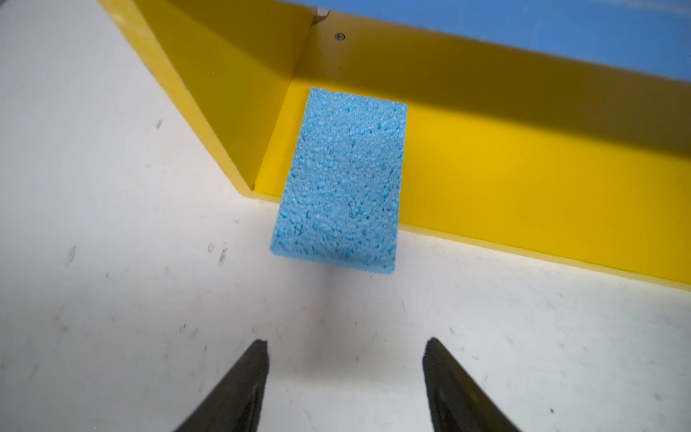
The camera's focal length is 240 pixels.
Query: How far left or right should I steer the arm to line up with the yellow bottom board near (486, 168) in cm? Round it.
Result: right by 11
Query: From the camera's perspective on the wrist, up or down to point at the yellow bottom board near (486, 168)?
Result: up
